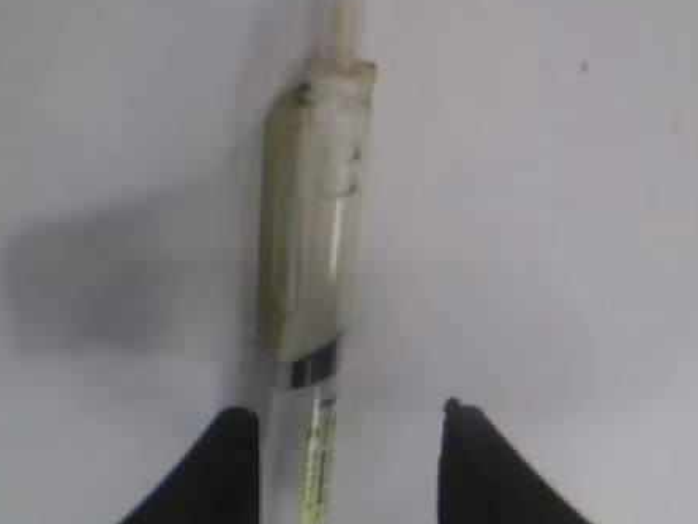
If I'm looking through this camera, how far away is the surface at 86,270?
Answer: Approx. 12.4 centimetres
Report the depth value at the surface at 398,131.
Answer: Approx. 12.1 centimetres
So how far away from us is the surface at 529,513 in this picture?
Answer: Approx. 8.7 centimetres
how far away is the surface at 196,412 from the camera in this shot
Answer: Approx. 13.5 centimetres
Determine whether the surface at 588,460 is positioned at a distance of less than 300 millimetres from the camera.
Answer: Yes
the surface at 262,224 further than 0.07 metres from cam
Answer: Yes
